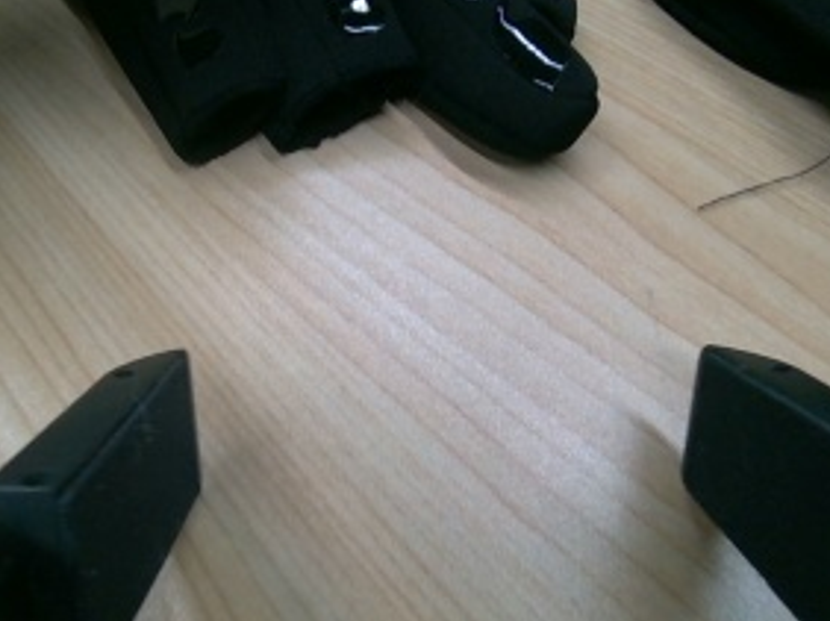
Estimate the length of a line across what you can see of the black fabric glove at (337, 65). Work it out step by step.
True size ≈ 2.6 cm
Endpoints: (284, 68), (413, 63)
Size in pixels = √((413 − 284)² + (68 − 63)²) = 129 px
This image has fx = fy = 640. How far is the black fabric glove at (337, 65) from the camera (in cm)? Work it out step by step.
Depth = focal length × true size / size in pixels = 640 × 2.6 / 129 = 12.9 cm
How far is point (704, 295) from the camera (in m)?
0.119
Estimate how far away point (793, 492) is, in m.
0.070
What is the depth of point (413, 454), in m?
0.104
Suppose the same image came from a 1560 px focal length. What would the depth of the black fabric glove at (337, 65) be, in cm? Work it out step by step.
Depth = focal length × true size / size in pixels = 1560 × 2.6 / 129 = 31.4 cm
